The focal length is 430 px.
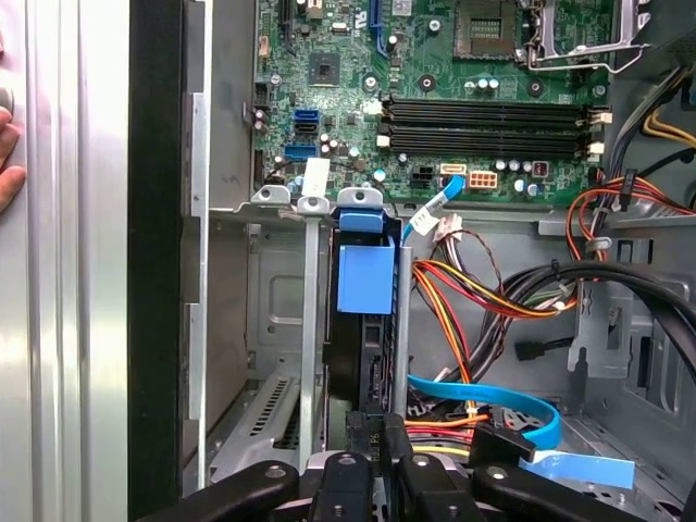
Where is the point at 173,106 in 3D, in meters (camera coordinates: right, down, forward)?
(-0.061, -0.056, 0.149)

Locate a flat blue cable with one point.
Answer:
[489, 395]

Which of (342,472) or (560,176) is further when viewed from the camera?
(560,176)

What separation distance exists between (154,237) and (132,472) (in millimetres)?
87

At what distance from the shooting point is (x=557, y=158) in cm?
29.8

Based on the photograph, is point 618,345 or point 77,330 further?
point 77,330

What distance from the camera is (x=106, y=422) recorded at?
0.340 m

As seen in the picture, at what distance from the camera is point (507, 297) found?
10.66 inches

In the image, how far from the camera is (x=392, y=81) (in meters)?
0.298

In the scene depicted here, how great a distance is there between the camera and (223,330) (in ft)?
0.849

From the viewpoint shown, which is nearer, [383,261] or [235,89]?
[383,261]

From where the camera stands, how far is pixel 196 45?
5.99 inches

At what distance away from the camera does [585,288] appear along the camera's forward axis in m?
0.262

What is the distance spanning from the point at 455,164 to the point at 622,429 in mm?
201

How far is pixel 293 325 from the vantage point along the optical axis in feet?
1.070

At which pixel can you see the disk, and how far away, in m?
(364, 327), 0.173 m

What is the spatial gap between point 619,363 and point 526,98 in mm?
186

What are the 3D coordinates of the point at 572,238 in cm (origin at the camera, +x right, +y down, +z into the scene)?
(15.2, -1.9, 28.9)

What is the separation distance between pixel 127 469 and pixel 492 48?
32.0cm
